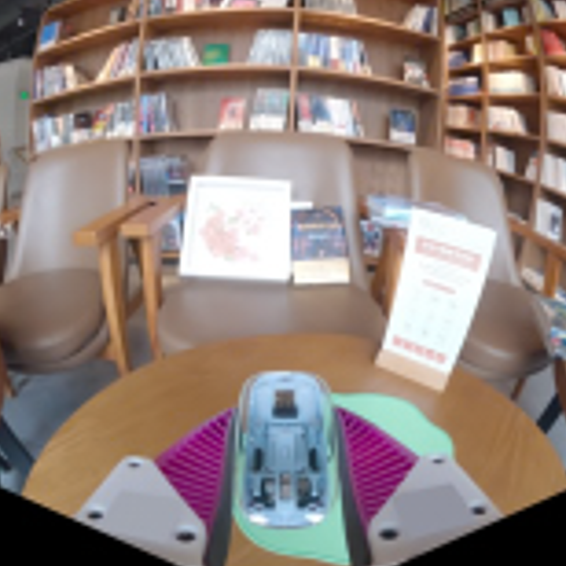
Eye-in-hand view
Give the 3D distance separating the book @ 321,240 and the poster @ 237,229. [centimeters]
It's about 23.5 cm.
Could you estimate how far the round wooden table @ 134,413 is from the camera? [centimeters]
Around 31.8 cm.
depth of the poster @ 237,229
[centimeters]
It's 87.4 cm away.
